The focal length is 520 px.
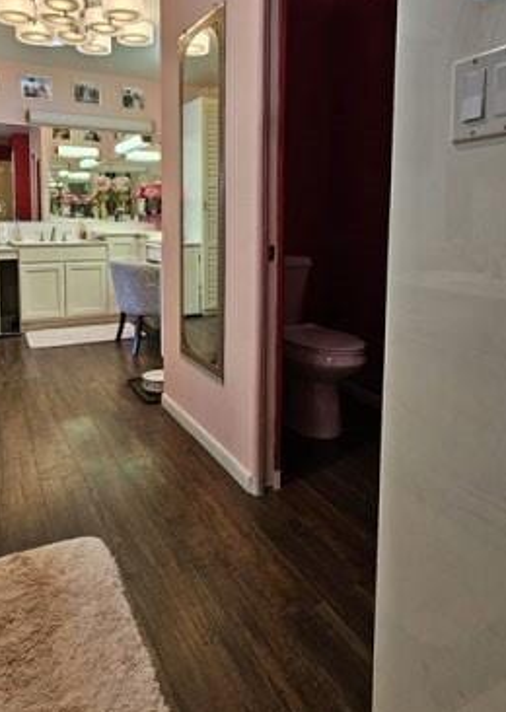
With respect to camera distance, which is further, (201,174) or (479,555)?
(201,174)

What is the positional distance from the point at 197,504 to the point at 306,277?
1504mm

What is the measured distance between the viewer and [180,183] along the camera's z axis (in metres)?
2.72

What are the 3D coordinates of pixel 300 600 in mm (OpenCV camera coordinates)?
(132, 715, 1673)

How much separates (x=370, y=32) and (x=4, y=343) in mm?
3756

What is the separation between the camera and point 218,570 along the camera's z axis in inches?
69.8

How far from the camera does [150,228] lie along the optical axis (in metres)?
5.70

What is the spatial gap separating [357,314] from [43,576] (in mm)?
2372

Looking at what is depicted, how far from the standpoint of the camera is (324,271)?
3.46 meters

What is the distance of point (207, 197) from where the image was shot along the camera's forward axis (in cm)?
245

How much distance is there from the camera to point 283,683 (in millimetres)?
1384

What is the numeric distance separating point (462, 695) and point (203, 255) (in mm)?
2033

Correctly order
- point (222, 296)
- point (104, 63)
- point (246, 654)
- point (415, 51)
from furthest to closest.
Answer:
point (104, 63), point (222, 296), point (246, 654), point (415, 51)

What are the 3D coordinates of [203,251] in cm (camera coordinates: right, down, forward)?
(-26, -54, 255)

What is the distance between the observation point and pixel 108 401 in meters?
3.22

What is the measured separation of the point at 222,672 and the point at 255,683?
0.09 m

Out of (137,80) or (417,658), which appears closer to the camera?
(417,658)

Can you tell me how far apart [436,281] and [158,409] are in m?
2.47

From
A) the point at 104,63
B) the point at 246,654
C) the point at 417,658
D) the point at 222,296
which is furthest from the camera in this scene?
the point at 104,63

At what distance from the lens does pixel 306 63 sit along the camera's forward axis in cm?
311

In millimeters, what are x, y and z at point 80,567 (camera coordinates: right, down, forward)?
(-569, 674, 1746)

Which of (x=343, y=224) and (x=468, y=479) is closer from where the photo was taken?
(x=468, y=479)

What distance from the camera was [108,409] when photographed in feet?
10.2
